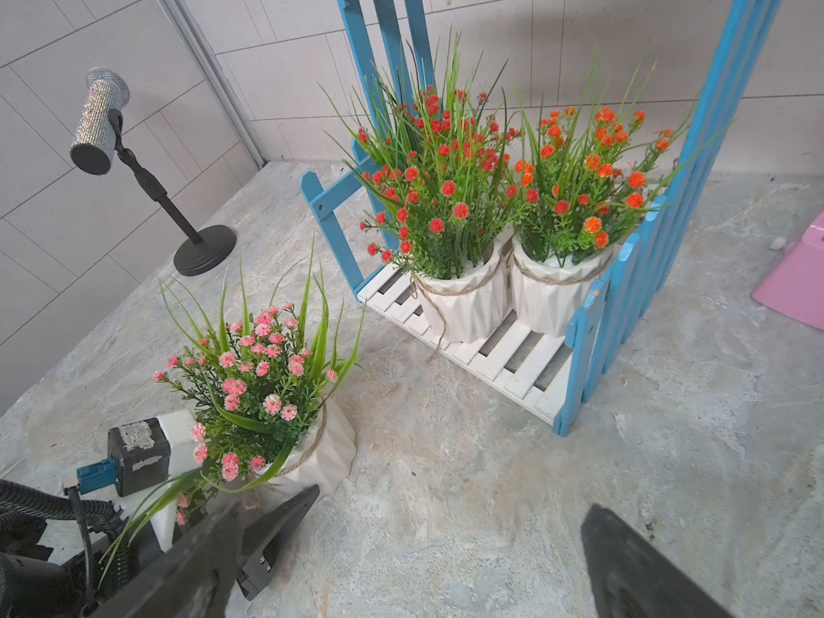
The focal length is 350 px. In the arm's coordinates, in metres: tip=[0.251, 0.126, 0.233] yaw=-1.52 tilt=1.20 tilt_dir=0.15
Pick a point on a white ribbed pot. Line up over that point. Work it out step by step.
White ribbed pot: at (319, 461)
Where the gripper would land: (491, 604)
Gap right in the image ≈ -0.136 m
Gap up in the image ≈ 0.092 m
Image right, in the arm's axes = (cos(yaw), sin(yaw)) = (cos(-1.52), sin(-1.52)) = (0.051, -0.999)
Image up, in the arm's axes = (-sin(yaw), cos(yaw)) = (0.999, 0.051)
Move = gap right * image right + gap up * image up = -0.136 * (0.051, -0.999) + 0.092 * (0.999, 0.051) = (0.085, 0.141) m
Goal = tip + move = (0.251, 0.126) + (0.085, 0.141) = (0.336, 0.267) m
Distance to move = sqrt(0.085^2 + 0.141^2) = 0.165 m
Lined up before the move (within 0.02 m)? 0.165 >= 0.02, so no
